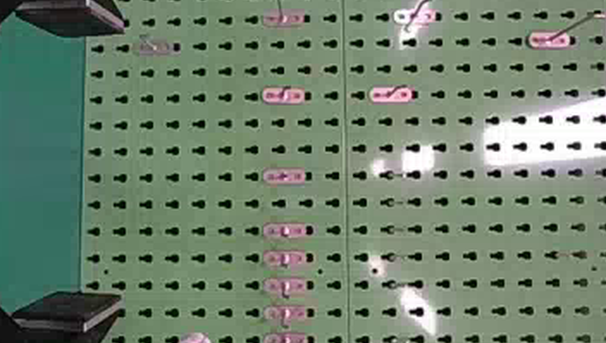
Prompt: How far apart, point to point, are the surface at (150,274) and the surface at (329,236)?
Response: 13.3 inches.

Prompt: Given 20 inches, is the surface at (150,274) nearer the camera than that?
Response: No.

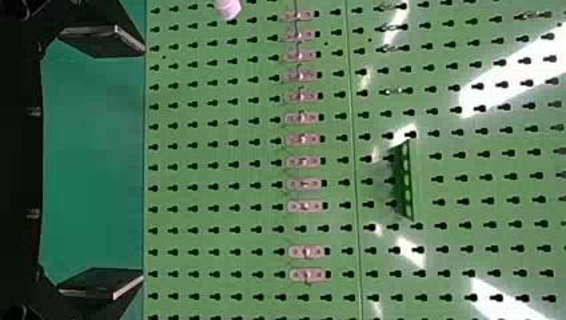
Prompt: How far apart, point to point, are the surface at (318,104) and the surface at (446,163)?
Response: 12.0 inches.

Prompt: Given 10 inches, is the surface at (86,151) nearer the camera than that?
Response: No.

